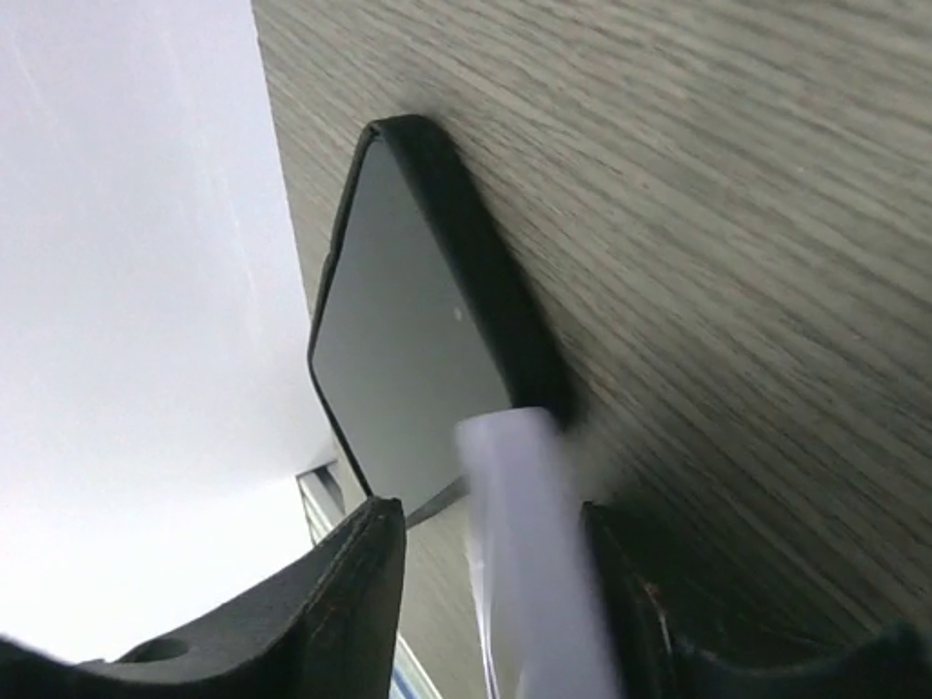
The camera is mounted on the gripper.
Compared with the jaws, is the black phone located at (x=429, y=333) on the left or the right? -> left
Along the gripper's forward direction, how far do the fingertips have left to the black phone located at (x=429, y=333)? [cm] Number only. -> 3.6
